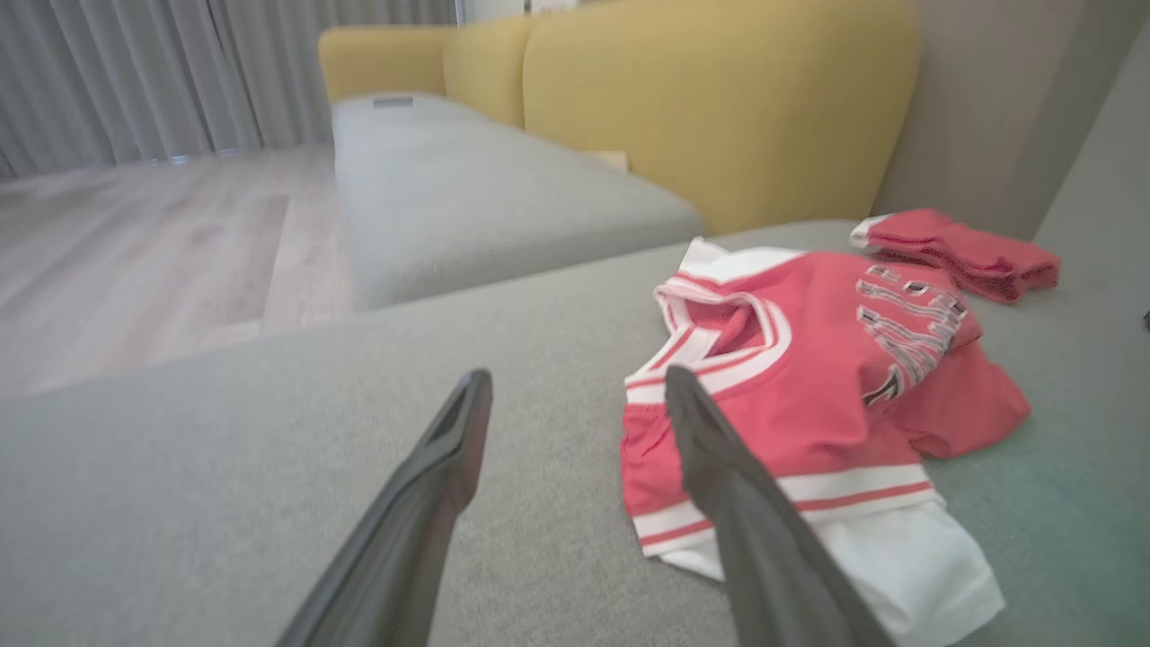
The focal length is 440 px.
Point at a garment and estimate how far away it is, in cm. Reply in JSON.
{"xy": [1000, 266], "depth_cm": 38.1}
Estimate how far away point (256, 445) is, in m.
0.236
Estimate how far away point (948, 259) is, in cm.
40.3
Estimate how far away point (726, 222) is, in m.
0.775
